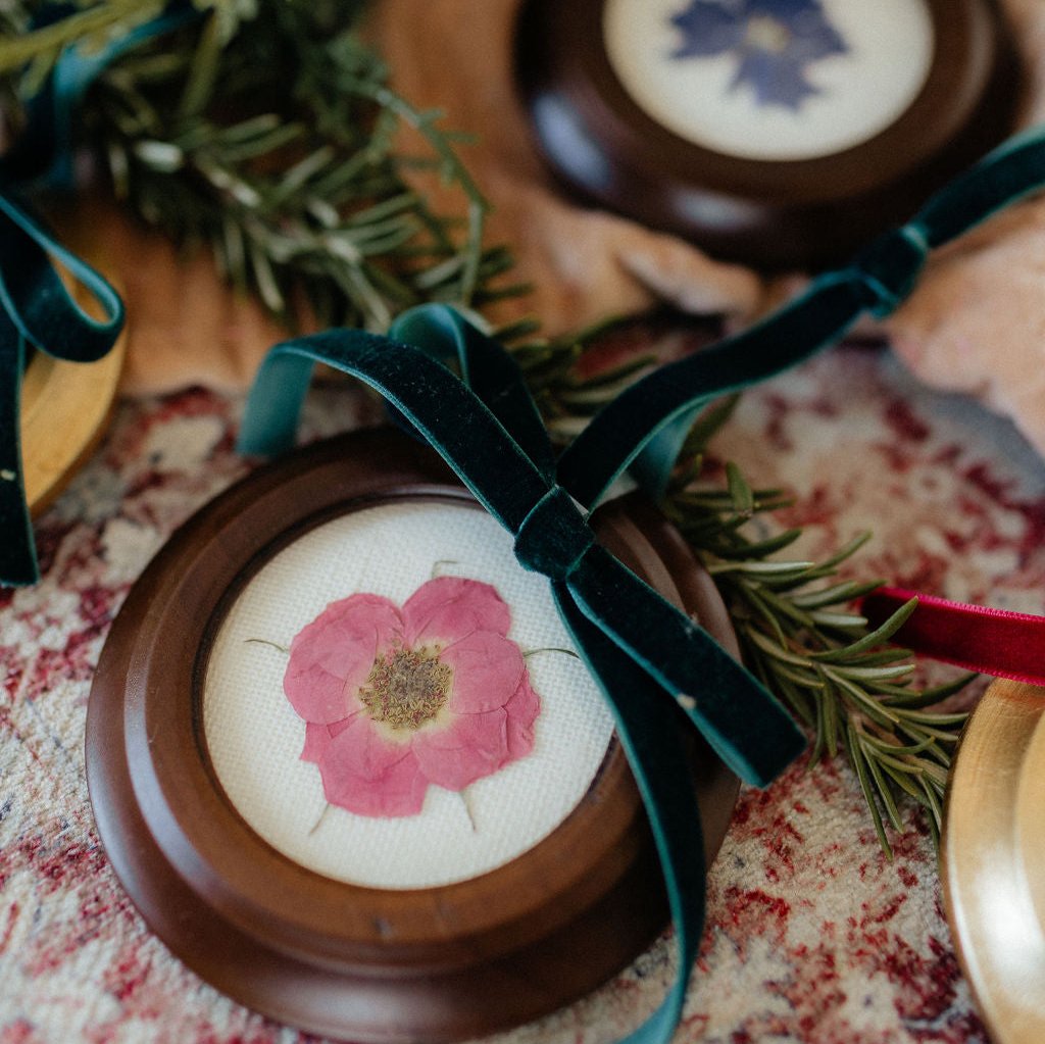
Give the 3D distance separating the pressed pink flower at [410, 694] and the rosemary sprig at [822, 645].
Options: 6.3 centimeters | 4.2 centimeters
6.3 centimeters
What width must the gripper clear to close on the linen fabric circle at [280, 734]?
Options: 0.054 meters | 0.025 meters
0.054 meters
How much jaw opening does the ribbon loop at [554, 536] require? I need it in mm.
10 millimeters
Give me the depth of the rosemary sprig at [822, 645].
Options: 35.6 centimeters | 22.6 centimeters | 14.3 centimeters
22.6 centimeters
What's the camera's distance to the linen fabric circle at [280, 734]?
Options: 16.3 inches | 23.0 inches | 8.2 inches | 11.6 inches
8.2 inches
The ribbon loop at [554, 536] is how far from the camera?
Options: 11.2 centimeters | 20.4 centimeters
20.4 centimeters
